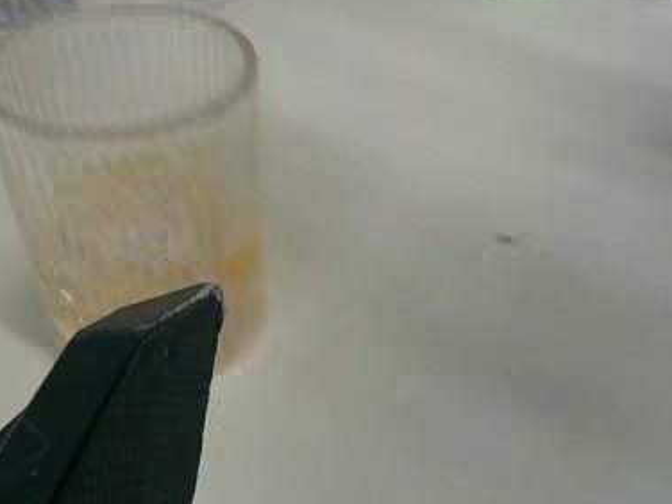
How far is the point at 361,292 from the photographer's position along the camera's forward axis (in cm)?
25.1

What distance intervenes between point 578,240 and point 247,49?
15.3 centimetres

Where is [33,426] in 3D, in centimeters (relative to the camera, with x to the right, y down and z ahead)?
(-2.7, 1.6, 6.6)

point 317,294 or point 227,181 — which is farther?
point 317,294

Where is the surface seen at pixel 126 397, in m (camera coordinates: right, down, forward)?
(-0.021, 0.014, 0.071)

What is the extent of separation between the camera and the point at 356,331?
238mm

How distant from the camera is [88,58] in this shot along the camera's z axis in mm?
201

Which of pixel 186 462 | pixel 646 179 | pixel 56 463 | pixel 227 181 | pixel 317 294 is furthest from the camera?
pixel 646 179

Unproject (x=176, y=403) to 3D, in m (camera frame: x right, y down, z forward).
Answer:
(-0.019, 0.017, 0.084)

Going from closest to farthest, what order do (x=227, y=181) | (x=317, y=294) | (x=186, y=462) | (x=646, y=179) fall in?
(x=186, y=462) → (x=227, y=181) → (x=317, y=294) → (x=646, y=179)

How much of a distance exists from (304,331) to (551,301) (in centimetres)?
8.9

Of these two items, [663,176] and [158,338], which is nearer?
[158,338]

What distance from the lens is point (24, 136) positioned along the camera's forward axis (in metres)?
0.160

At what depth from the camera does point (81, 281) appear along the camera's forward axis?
0.619 feet

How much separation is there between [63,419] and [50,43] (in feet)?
0.514

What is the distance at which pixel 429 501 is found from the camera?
19.4cm

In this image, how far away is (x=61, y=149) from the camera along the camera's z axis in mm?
159

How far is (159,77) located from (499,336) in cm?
13.6

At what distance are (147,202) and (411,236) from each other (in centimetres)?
12.5

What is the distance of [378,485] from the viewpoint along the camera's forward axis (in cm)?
19.7

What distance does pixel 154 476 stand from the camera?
0.077 meters

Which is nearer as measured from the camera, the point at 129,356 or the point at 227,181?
the point at 129,356

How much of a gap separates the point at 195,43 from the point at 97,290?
73mm
